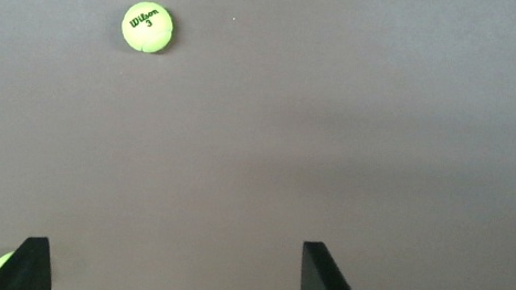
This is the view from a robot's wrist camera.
please estimate depth for the ball seen at column 147, row 26
a. 561 millimeters b. 975 millimeters
Answer: a.
Could you tell me the width of the ball seen at column 147, row 26?
a. 67 millimeters b. 34 millimeters c. 133 millimeters d. 17 millimeters
Answer: a.
